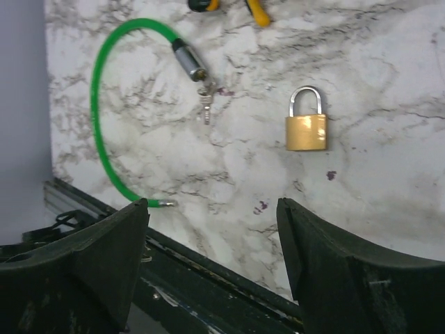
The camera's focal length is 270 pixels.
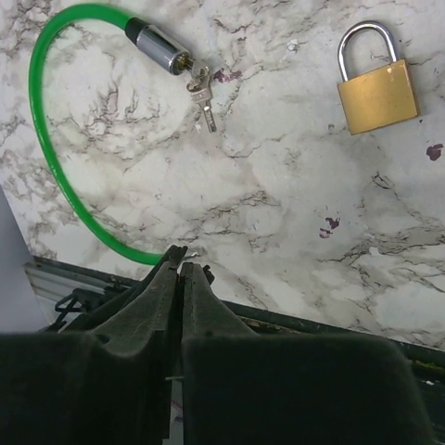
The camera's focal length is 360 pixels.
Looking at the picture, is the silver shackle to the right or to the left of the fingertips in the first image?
right
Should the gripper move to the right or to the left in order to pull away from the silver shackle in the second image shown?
left
